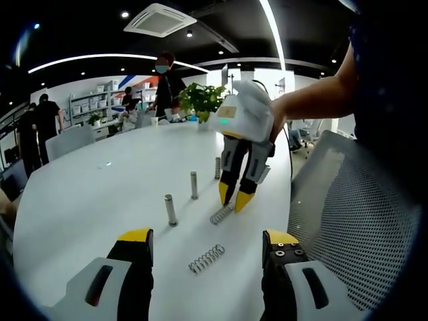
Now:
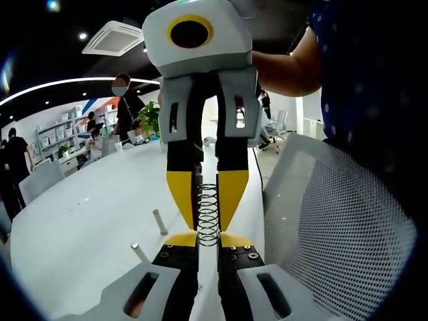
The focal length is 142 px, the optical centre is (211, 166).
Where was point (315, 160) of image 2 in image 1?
[344, 156]
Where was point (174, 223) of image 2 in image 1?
[206, 189]
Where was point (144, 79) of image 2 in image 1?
[186, 63]
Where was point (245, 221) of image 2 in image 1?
[272, 202]
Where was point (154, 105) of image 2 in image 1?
[197, 87]
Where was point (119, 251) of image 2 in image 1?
[144, 208]
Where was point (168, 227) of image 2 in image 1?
[200, 192]
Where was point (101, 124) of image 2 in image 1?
[137, 100]
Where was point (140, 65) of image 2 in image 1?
[182, 48]
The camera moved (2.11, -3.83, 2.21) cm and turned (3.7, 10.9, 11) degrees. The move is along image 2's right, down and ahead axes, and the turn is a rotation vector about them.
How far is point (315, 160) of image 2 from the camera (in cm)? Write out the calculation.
Same point in image 1: (344, 156)
Lens distortion: too large to triangulate
Depth ≈ 20.2 cm
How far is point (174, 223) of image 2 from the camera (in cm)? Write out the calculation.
Same point in image 1: (206, 189)
Lens distortion: too large to triangulate
Depth ≈ 27.9 cm
